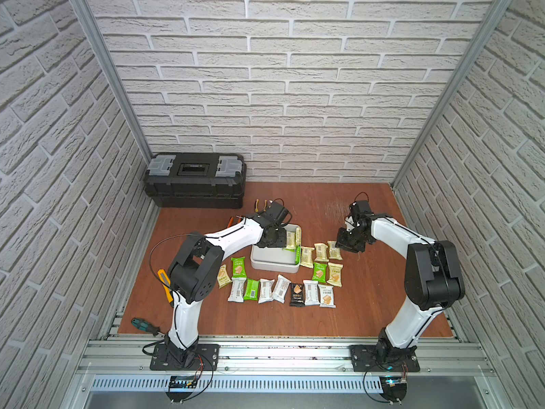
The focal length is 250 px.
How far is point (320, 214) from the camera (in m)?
1.11
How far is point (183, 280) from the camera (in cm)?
52.3
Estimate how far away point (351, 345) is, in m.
0.78
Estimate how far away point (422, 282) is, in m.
0.49
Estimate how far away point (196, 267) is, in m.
0.52
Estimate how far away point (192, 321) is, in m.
0.61
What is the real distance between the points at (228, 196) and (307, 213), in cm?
36.5
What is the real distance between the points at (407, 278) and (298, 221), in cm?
59.3
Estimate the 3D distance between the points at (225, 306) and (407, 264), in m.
0.59
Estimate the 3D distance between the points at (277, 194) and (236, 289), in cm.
50.4
